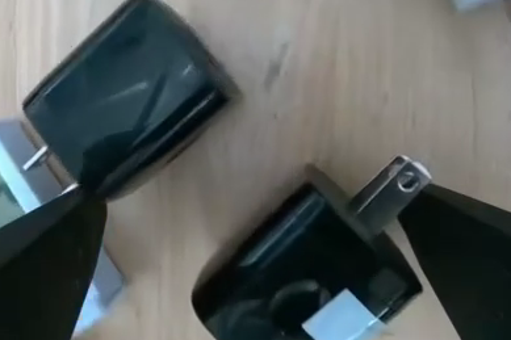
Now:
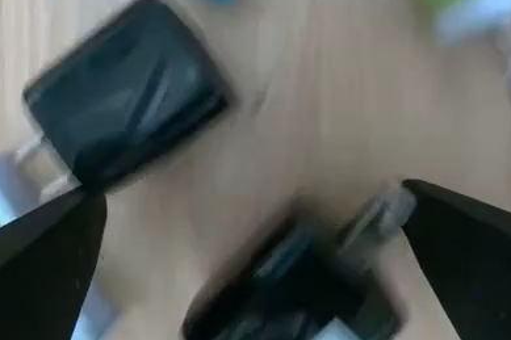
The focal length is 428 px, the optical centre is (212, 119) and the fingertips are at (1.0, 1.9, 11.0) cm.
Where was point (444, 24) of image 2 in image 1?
out of view
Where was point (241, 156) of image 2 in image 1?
[255, 126]
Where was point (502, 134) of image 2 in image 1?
out of view
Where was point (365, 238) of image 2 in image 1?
[380, 202]
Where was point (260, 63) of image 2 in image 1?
[278, 32]
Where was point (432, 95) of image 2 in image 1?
[448, 63]
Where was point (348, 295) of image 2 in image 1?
[359, 263]
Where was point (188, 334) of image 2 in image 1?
[196, 302]
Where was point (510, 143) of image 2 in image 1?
out of view
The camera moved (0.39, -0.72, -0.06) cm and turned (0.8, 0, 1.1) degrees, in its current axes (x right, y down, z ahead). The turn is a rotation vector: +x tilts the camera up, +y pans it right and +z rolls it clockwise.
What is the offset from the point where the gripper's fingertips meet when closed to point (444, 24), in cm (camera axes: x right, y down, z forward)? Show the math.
Match in image 1: out of view, so can't triangulate
Depth by eye ~ 9.5 cm
Right of the camera = (x - centre x) * depth / focal length = (444 - 212) * 9.5 / 428 = 5.1 cm
Down from the camera = (y - centre y) * depth / focal length = (24 - 119) * 9.5 / 428 = -2.1 cm
Offset = (right, down, depth) - fingertips = (5.1, -2.1, 9.5) - (1.0, 1.9, 11.0) = (4.1, -4.0, -1.5) cm
Is that point where the fingertips would close? no
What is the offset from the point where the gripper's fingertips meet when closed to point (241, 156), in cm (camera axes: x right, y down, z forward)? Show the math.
Match in image 1: (255, 126)
Lens distortion: small
Without the rotation = (255, 126) rotated by (-0.8, 0, -1.1) degrees = (255, 131)
Shift in y = 131 - 156 = -25 px
Pixels from centre = 131 - 119 = 12 px
Depth = (focal length * move down - pixels from centre * move ahead) / shift = (428 * (-0.72) - 12 * (-0.06)) / (-25) = (-308.16 - (-0.72)) / (-25) = -307.44 / (-25) = 12.3 cm
Right of the camera = (x - centre x) * depth / focal length = (241 - 212) * 12.3 / 428 = 0.8 cm
Down from the camera = (y - centre y) * depth / focal length = (156 - 119) * 12.3 / 428 = 1.1 cm
Offset = (right, down, depth) - fingertips = (0.8, 1.1, 12.3) - (1.0, 1.9, 11.0) = (-0.2, -0.8, 1.3) cm
Is that point where the fingertips would close? no
